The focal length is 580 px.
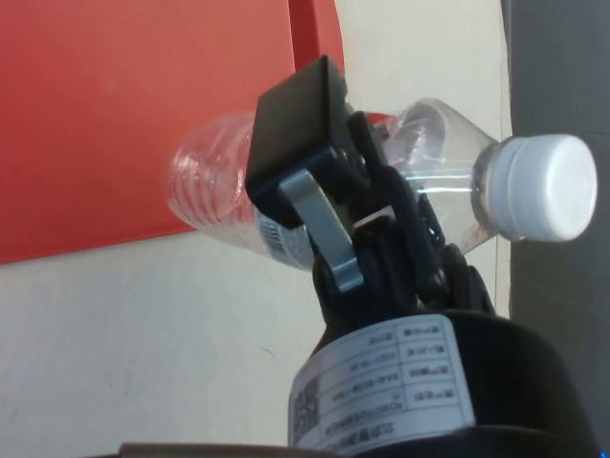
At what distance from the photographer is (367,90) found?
0.555 metres

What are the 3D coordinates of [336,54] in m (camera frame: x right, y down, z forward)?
(0.028, -0.151, 0.512)

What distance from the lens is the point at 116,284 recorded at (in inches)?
20.30

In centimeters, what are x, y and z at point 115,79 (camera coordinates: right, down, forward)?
(-15.4, -12.1, 48.2)

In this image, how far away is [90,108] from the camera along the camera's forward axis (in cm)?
48.1

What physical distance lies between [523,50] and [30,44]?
109.3 centimetres

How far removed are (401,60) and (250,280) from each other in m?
0.253

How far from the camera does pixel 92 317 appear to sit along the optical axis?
515 millimetres

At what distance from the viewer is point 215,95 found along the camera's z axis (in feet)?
1.670

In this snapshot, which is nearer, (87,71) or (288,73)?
(87,71)

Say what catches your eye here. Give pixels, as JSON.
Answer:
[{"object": "white cap", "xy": [544, 186]}]

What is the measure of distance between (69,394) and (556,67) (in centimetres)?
110.0

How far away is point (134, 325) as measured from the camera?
1.732 feet

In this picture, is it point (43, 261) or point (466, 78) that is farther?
point (466, 78)

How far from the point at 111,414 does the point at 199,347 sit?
0.098 meters

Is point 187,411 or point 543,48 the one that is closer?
point 187,411

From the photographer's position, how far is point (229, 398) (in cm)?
57.4

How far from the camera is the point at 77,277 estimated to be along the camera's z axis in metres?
0.504
